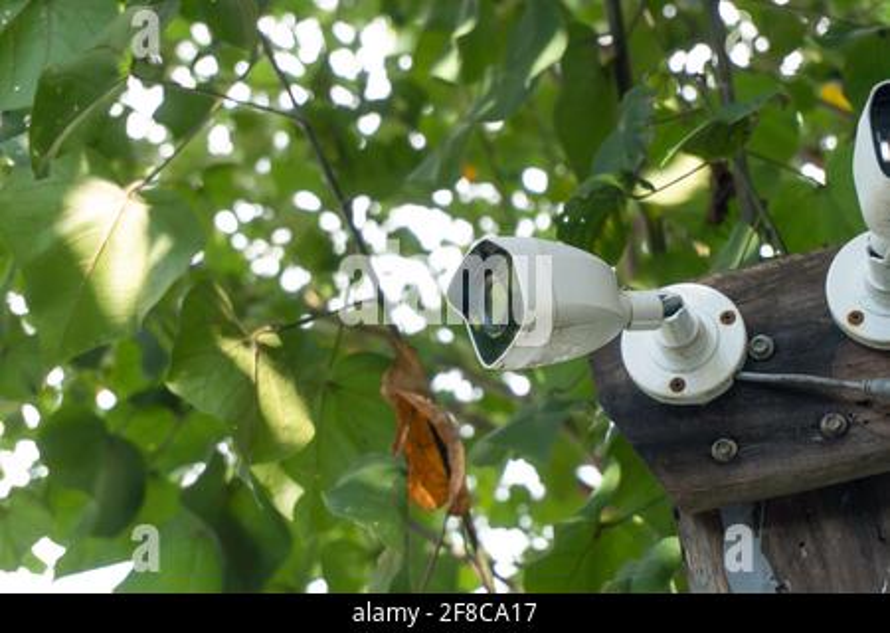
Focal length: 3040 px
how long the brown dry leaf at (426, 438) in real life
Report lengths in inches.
Best guess, 4.7 inches.
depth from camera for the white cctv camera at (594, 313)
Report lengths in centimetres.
It's about 148.5 centimetres away.
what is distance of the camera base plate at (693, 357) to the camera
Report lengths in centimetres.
Approximately 154.7 centimetres.
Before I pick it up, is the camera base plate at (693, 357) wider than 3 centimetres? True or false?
True
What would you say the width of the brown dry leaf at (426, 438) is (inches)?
roughly 1.7 inches
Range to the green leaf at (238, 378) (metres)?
Around 1.990 metres.
